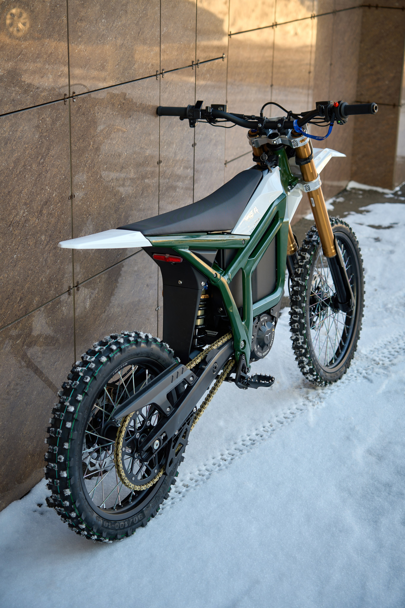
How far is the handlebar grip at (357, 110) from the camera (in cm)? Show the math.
Edges: (341, 110), (378, 107)
Real size ≈ 11.5 cm
Apparent size = √((378 - 341)² + (110 - 107)²) = 37 px
Focal length ≈ 1000 px
Distance = focal length · real size / apparent size = 1000 · 11.5 / 37 = 310.8 cm
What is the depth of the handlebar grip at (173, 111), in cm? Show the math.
Edges: (156, 111), (186, 112)
Real size ≈ 10.6 cm
Apparent size = √((186 - 156)² + (112 - 111)²) = 30 px
Distance = focal length · real size / apparent size = 1000 · 10.6 / 30 = 353.3 cm
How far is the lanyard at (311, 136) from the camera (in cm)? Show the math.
Edges: (293, 128), (331, 131)
Real size ≈ 12.6 cm
Apparent size = √((331 - 293)² + (131 - 128)²) = 38 px
Distance = focal length · real size / apparent size = 1000 · 12.6 / 38 = 331.6 cm
